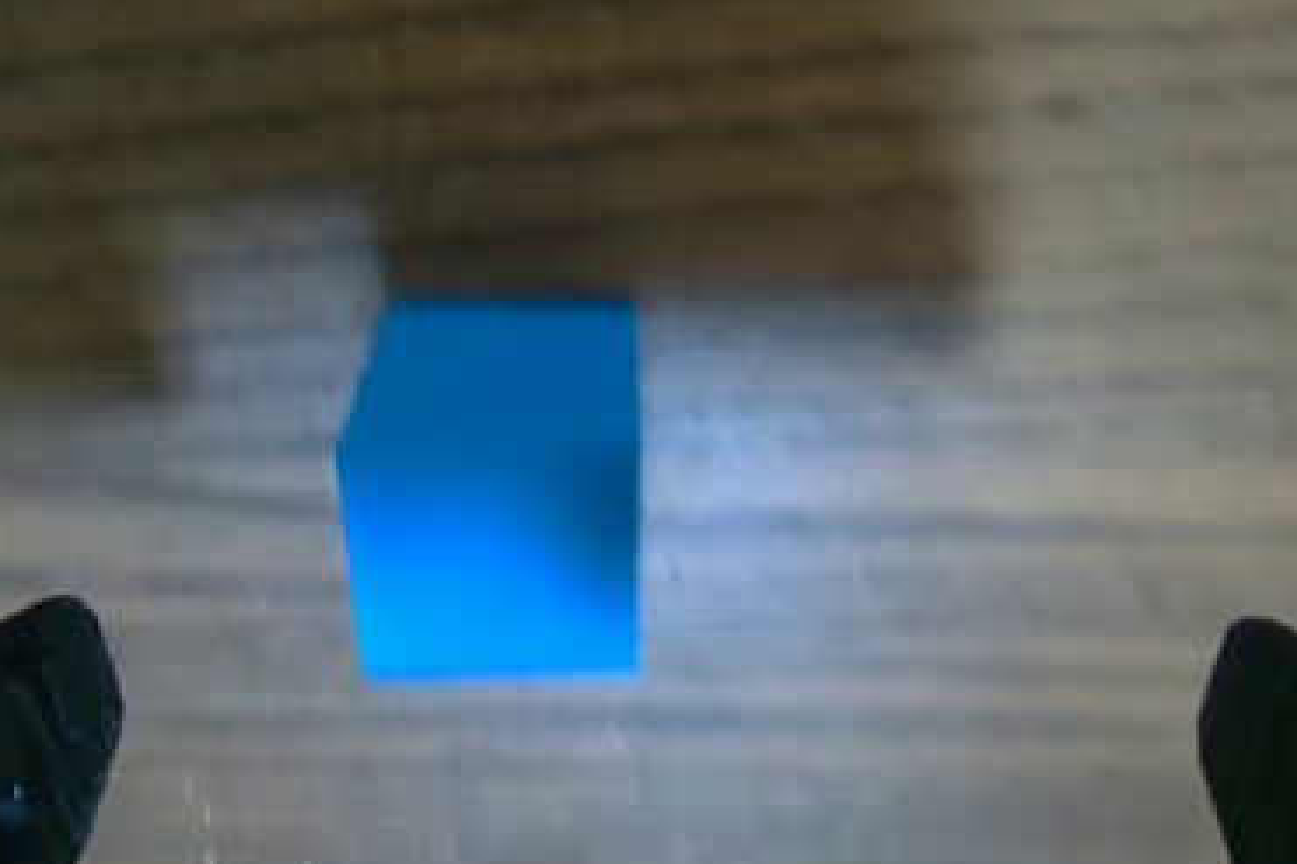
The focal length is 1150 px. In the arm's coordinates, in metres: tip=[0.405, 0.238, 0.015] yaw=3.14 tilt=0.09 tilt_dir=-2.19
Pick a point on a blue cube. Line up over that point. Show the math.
Blue cube: pixel (498, 491)
Going straight down, the gripper lands at: (652, 628)
Error right in the picture ≈ -0.014 m
Error up in the picture ≈ 0.014 m
Picture right, in the arm's axes = (cos(yaw), sin(yaw)) = (cos(3.14), sin(3.14)) = (-1.000, 0.002)
Picture up, in the arm's axes = (-sin(yaw), cos(yaw)) = (-0.002, -1.000)
Move = error right × picture right + error up × picture up = -0.014 × (-1.000, 0.002) + 0.014 × (-0.002, -1.000) = (0.014, -0.014) m
New position = tip + move = (0.405, 0.238) + (0.014, -0.014) = (0.419, 0.224) m
Length of the move = √(0.014² + (-0.014)²) = 0.01980 m
Lined up before the move (within 0.02 m)? 0.01980 < 0.02, so yes
